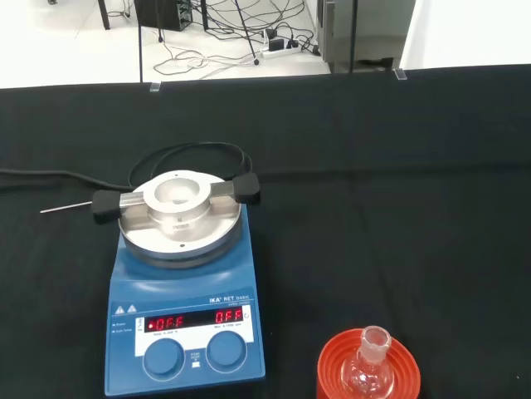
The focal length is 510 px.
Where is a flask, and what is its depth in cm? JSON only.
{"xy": [370, 370], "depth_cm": 46.4}
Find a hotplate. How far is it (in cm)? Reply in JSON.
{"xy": [185, 291], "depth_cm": 54.8}
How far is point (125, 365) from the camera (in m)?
0.503
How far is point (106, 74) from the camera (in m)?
2.698
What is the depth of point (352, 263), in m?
0.645
